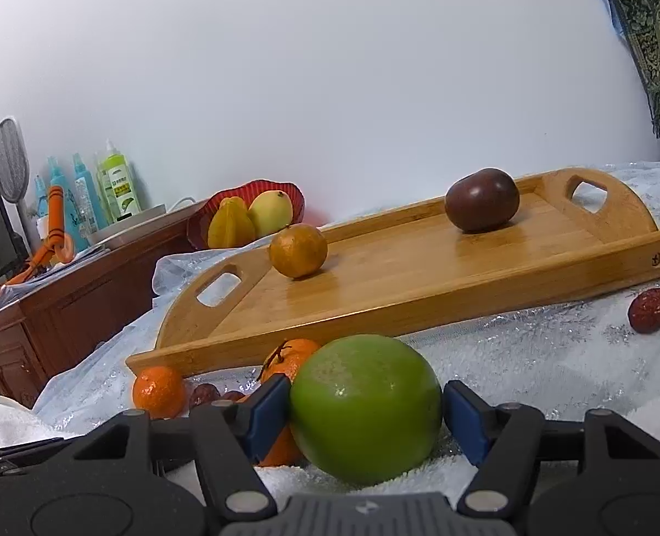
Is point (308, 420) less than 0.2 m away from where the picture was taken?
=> Yes
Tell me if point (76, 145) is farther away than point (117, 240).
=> Yes
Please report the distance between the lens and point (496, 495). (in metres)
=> 0.055
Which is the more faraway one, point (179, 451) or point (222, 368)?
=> point (222, 368)
